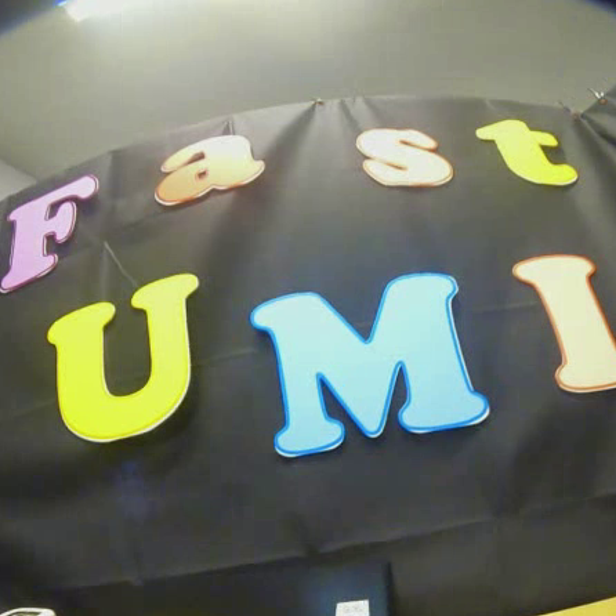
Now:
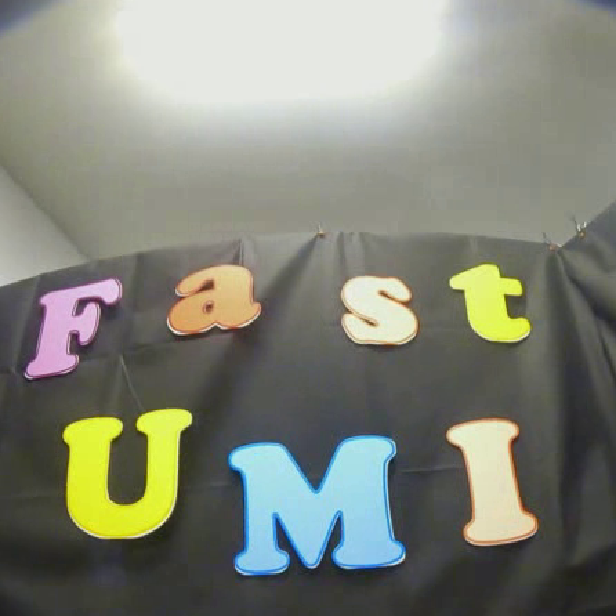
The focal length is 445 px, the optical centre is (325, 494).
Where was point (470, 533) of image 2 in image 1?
[563, 379]
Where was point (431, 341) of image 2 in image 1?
[471, 184]
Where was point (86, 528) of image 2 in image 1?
[86, 434]
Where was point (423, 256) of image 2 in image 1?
[439, 113]
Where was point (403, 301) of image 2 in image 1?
[430, 149]
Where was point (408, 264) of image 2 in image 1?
[424, 120]
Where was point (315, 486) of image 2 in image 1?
[365, 335]
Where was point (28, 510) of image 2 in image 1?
[18, 431]
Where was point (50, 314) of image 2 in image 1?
[21, 226]
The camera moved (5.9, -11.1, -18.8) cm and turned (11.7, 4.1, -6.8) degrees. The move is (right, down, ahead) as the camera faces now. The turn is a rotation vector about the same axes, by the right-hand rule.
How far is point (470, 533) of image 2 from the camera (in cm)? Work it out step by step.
In image 1: (563, 379)
Lens distortion: too large to triangulate
Estimated depth ≈ 83.6 cm
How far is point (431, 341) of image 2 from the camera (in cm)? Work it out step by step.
In image 1: (471, 184)
Lens distortion: too large to triangulate
Estimated depth ≈ 94.7 cm
